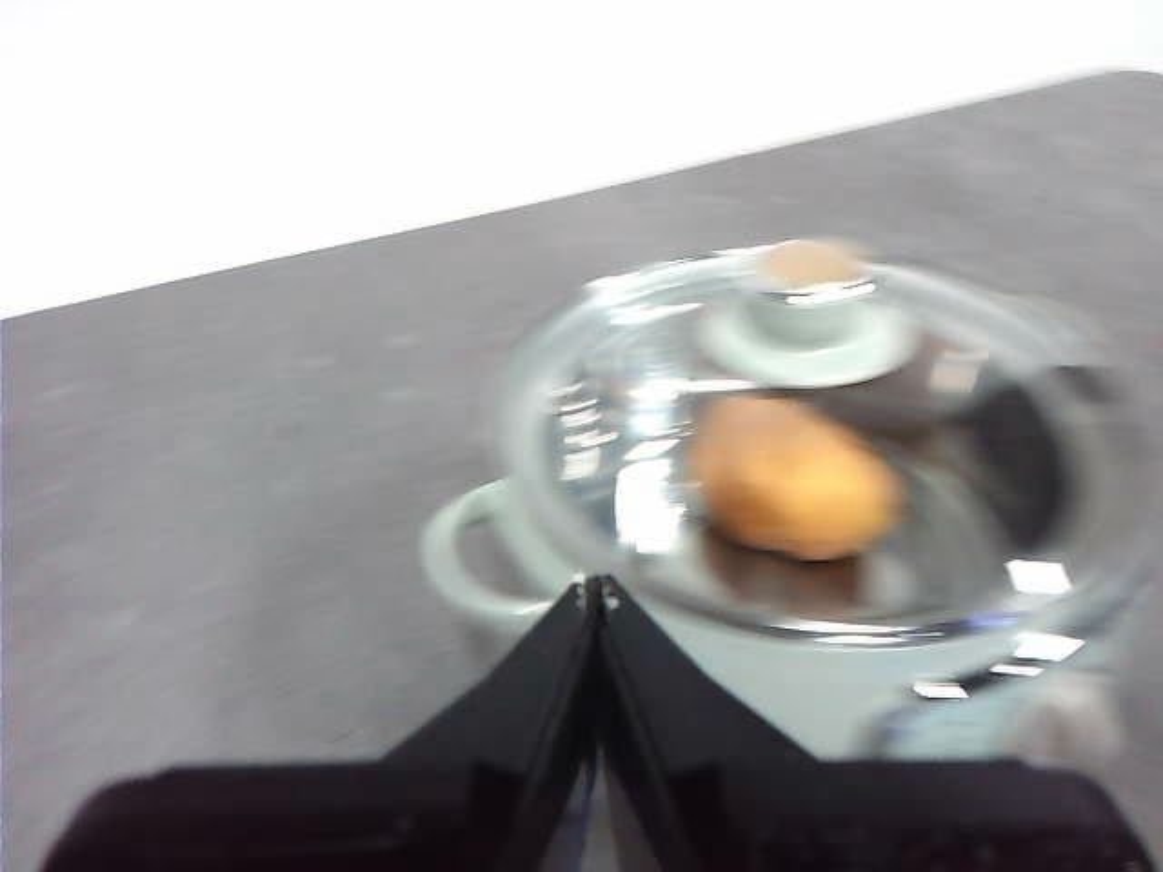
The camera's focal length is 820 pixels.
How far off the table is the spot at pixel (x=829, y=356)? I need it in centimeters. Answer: Its height is 16.8 centimetres.
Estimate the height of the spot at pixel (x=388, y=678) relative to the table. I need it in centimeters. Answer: Its height is 0.0 centimetres.
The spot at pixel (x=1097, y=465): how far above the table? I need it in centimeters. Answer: Its height is 11.9 centimetres.
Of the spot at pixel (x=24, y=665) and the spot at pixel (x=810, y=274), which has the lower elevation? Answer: The spot at pixel (x=24, y=665) is lower.
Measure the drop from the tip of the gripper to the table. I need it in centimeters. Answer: I'd estimate 22.9 centimetres.
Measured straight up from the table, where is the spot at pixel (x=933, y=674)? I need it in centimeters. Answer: It's 12.5 centimetres up.
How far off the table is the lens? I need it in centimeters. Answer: The camera is at 33.5 centimetres.
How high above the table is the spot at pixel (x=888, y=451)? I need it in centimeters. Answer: Its height is 6.1 centimetres.
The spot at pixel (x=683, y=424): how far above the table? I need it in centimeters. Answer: Its height is 10.1 centimetres.
